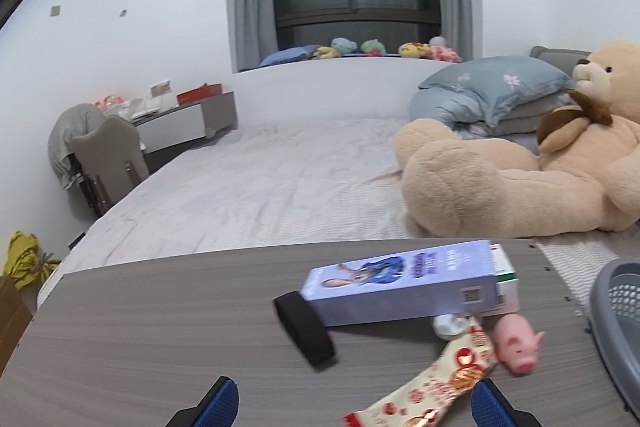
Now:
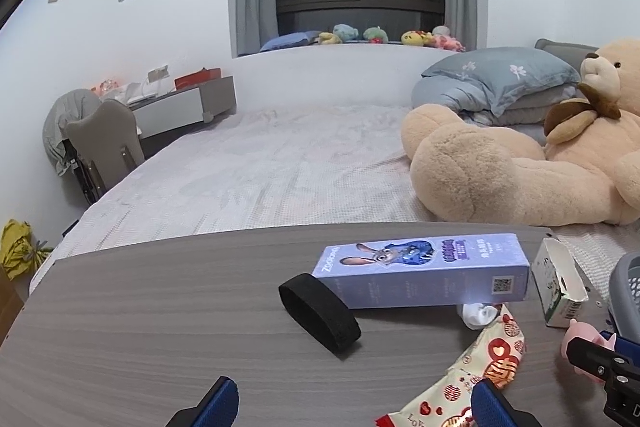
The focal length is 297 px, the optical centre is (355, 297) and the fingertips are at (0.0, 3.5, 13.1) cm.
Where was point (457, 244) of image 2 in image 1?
[428, 258]
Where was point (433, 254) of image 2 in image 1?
[403, 271]
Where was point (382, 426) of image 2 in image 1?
[348, 423]
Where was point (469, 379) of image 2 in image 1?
[434, 384]
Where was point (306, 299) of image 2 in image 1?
[292, 316]
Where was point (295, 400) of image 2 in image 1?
[281, 404]
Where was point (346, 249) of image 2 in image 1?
[328, 271]
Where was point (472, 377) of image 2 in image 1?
[437, 383]
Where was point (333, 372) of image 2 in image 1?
[314, 379]
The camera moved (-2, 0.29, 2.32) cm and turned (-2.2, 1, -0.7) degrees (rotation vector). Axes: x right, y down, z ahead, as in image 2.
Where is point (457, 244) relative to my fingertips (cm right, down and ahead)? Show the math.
In image 1: (428, 258)
Lens distortion: too large to triangulate
Depth ~ 18.8 cm
Right of the camera ~ 6.8 cm
Down from the camera ~ -3.5 cm
From the fingertips = (right, down, depth) - fingertips = (6.8, -3.5, 18.8) - (0.0, 3.5, 13.1) = (6.8, -7.0, 5.7) cm
Between the fingers? no
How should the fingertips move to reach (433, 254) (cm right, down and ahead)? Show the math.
In image 1: (403, 271)
Lens distortion: small
With the camera's turn undone = (403, 271) rotated by (2.2, -1, 0.7) degrees = (398, 260)
Disparity in x = 398 - 433 = -35 px
Pixels from centre = 398 - 355 = 43 px
Depth = (focal length * move right - pixels from centre * move ahead) / disparity = (297 * (-2) - 43 * 2.32) / (-35) = (-594 - 99.76) / (-35) = -693.76 / (-35) = 19.8 cm
Right of the camera ~ 5.3 cm
Down from the camera ~ -3.0 cm
From the fingertips = (right, down, depth) - fingertips = (5.3, -3.0, 19.8) - (0.0, 3.5, 13.1) = (5.3, -6.5, 6.7) cm
Between the fingers? no
